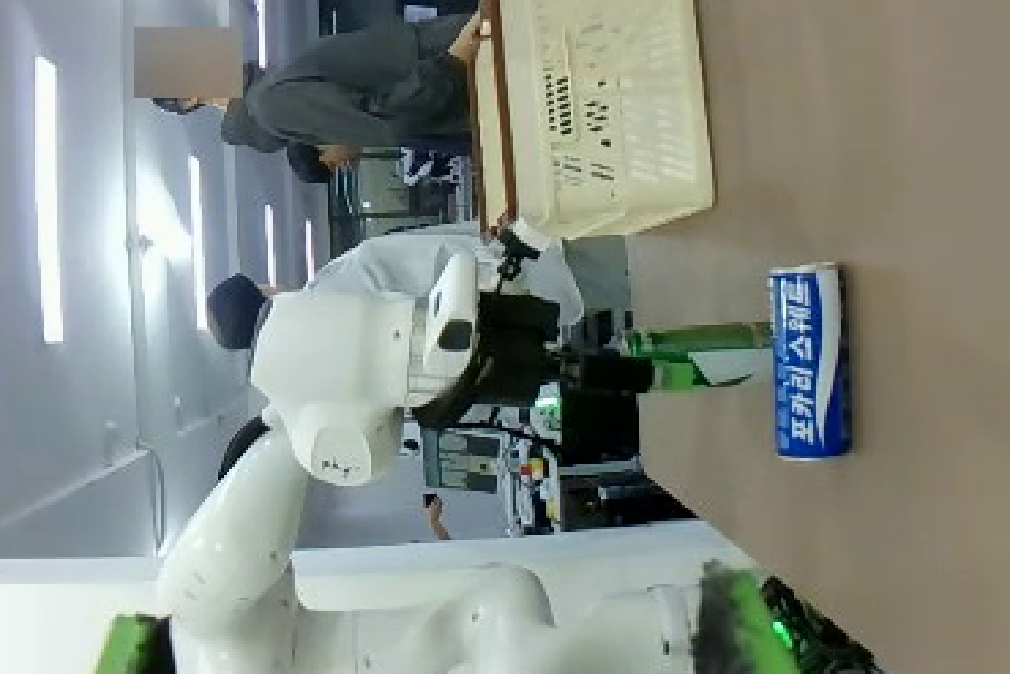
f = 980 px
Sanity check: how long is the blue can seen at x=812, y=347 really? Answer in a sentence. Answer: The longest side of the blue can seen at x=812, y=347 is approximately 5.2 in.
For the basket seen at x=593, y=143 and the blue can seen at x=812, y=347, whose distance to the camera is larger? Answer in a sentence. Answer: In this photo, of the basket seen at x=593, y=143 and the blue can seen at x=812, y=347, the more distant one is the basket.
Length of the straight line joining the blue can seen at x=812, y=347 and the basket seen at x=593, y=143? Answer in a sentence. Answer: The blue can seen at x=812, y=347 and the basket seen at x=593, y=143 sit about 13.9 in from each other.
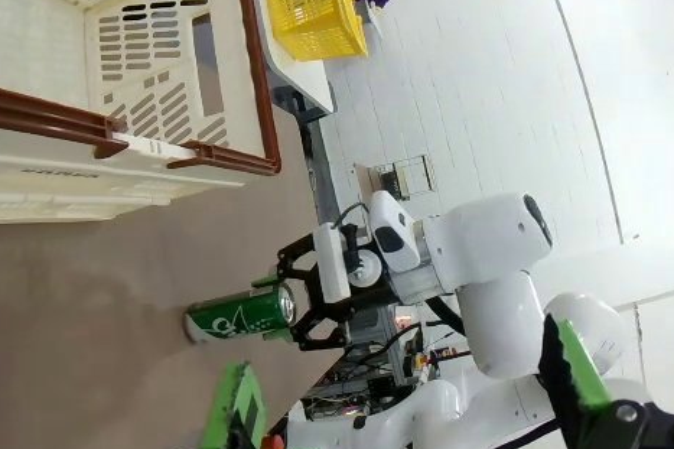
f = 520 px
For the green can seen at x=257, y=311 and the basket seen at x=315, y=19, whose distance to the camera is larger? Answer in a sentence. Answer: In this photo, of the green can seen at x=257, y=311 and the basket seen at x=315, y=19, the more distant one is the basket.
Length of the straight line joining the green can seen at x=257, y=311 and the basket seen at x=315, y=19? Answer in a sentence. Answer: The green can seen at x=257, y=311 and the basket seen at x=315, y=19 sit about 32.6 in from each other.
